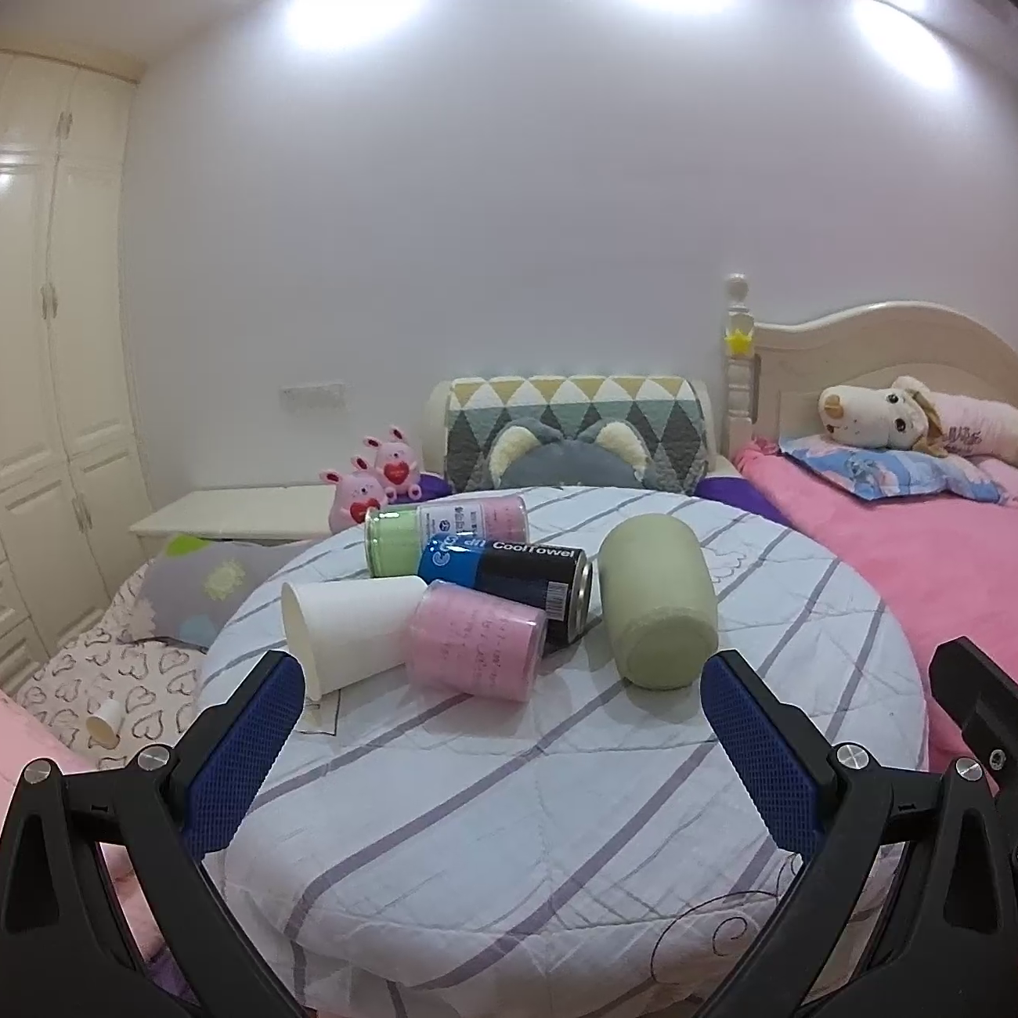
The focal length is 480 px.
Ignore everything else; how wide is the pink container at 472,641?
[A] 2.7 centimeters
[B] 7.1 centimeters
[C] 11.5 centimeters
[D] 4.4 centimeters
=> [B]
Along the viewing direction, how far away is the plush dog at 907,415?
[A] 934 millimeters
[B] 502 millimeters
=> [A]
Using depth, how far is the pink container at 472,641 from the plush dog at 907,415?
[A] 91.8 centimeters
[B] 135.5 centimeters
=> [B]
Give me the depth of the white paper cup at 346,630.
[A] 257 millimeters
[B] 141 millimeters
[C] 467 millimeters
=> [A]
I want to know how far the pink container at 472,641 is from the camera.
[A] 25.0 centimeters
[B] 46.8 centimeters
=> [A]
